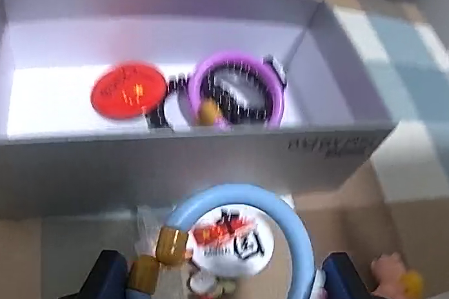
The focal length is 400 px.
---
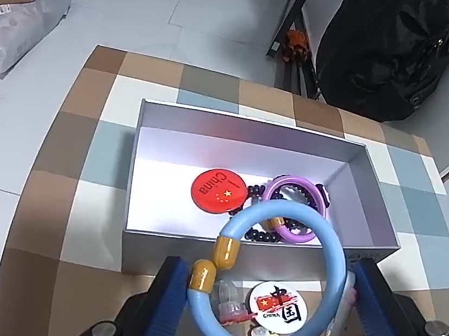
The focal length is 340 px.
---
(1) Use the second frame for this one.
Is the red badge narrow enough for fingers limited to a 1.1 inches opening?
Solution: no
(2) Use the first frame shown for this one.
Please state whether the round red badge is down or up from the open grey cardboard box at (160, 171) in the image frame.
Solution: up
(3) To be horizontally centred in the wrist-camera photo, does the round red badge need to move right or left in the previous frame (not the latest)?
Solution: right
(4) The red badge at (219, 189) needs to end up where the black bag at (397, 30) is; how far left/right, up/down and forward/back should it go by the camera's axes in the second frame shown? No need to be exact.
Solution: right: 10 inches, up: 10 inches, forward: 9 inches
